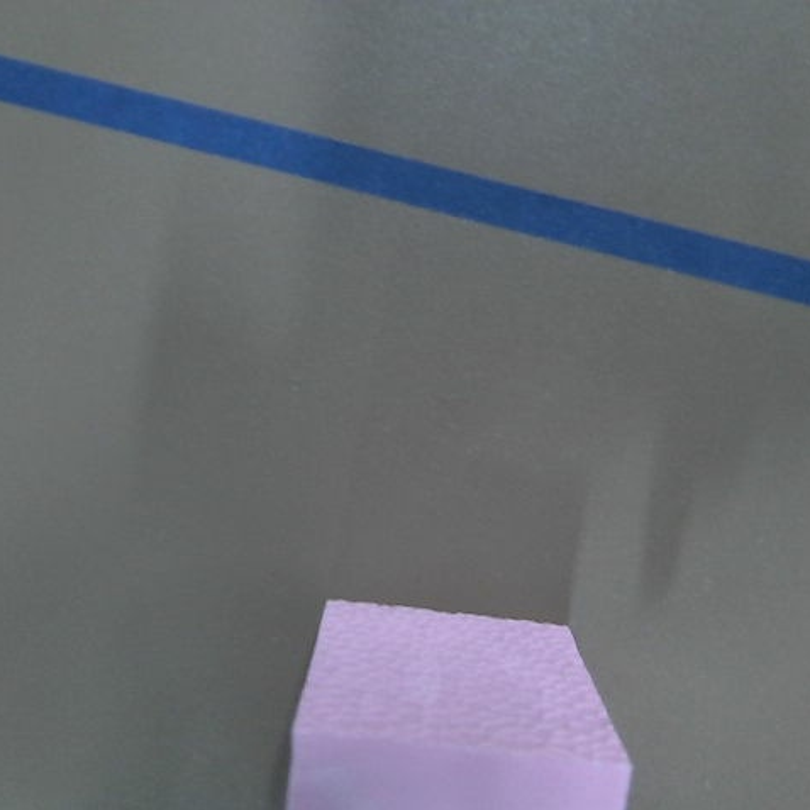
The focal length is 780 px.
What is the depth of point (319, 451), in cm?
19.2
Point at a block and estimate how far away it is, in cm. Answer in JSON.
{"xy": [432, 712], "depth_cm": 14.1}
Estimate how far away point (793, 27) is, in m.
0.17
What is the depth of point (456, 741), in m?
0.13
